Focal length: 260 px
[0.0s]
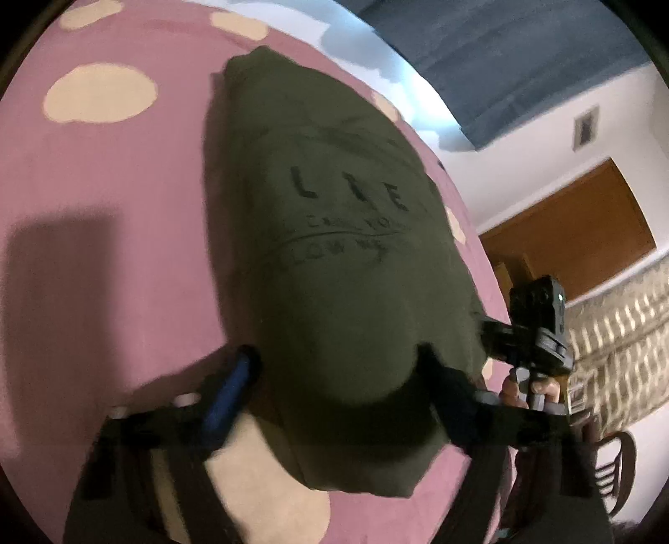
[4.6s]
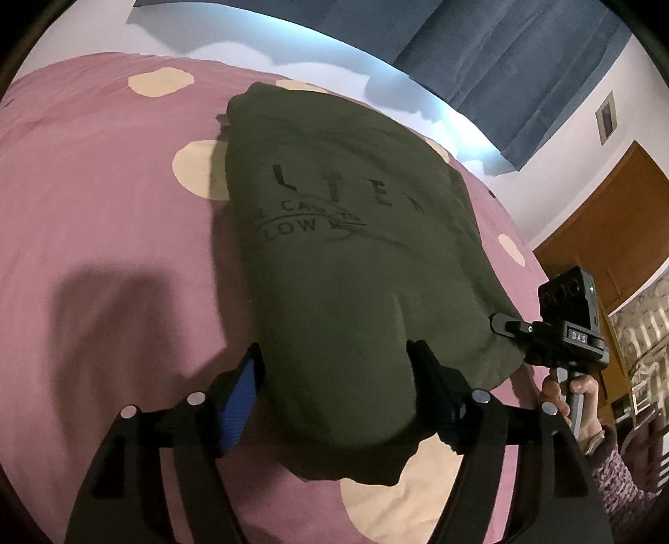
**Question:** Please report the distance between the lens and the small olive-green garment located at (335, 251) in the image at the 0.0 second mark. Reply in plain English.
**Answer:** From the lens, the small olive-green garment located at (335, 251) in the image at the 0.0 second mark is about 0.101 m away.

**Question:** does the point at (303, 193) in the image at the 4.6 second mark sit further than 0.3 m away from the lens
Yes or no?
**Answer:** no

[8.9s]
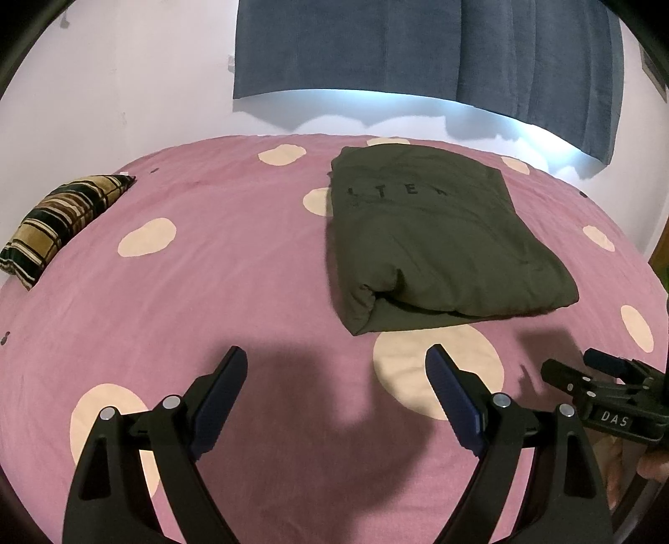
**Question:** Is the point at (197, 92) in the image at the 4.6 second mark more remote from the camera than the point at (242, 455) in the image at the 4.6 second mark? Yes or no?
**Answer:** yes

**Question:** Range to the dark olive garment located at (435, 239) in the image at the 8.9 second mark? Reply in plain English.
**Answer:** The dark olive garment located at (435, 239) in the image at the 8.9 second mark has a depth from the camera of 0.202 m.

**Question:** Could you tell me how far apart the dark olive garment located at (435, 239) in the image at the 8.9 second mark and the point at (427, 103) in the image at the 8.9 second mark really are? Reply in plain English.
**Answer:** In the real scene, the dark olive garment located at (435, 239) in the image at the 8.9 second mark and the point at (427, 103) in the image at the 8.9 second mark are separated by 0.730 m, point to point.

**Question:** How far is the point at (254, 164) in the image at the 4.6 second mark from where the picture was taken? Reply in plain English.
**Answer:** Measured from the camera, the point at (254, 164) in the image at the 4.6 second mark is 0.136 m away.

